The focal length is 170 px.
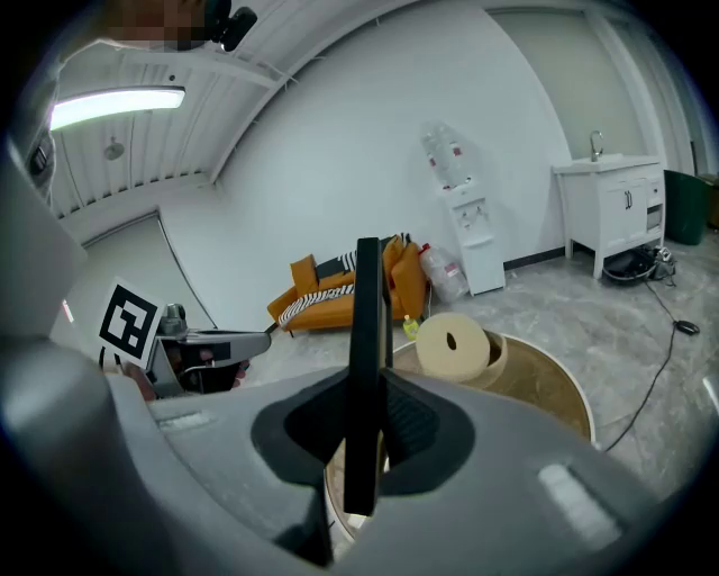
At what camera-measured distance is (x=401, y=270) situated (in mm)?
1085

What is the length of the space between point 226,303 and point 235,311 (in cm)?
20.3

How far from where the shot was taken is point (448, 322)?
44.3 cm

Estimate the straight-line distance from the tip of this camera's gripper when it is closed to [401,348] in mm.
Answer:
515

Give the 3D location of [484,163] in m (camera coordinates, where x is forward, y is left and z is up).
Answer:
(1.078, -1.003, 0.977)

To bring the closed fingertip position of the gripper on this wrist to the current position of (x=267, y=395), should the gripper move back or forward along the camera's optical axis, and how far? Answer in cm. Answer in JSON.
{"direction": "back", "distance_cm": 3.9}

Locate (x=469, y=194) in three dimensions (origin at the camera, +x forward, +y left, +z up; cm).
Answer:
(101.8, -73.8, 61.3)

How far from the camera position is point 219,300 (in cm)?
231.8

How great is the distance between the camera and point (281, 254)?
2363 mm

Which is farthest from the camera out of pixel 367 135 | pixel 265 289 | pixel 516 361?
pixel 265 289

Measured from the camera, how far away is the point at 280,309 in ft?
6.718

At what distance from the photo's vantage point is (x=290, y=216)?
2.016 m

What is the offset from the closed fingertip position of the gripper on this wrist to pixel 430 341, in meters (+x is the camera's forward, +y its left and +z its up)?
(0.303, -0.178, -0.102)

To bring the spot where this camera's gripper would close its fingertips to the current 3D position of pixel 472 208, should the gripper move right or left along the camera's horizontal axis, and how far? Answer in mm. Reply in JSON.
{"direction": "right", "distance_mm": 783}

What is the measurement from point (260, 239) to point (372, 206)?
1.889 metres

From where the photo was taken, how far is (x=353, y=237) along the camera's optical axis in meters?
1.852

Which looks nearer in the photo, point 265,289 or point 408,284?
point 408,284

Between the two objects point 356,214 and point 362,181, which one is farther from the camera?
point 356,214

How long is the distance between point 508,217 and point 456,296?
860 mm

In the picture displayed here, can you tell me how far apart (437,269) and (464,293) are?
30.5cm

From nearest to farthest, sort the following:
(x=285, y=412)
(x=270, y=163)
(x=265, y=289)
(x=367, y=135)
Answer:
(x=285, y=412)
(x=367, y=135)
(x=270, y=163)
(x=265, y=289)

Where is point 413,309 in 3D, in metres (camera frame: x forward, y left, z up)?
(1.152, -0.346, -0.201)

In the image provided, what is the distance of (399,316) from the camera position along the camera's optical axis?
4.013ft

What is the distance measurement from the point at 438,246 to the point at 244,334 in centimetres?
155.8

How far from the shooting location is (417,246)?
1.565 m

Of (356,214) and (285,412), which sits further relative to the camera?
(356,214)

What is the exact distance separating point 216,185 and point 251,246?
1378mm
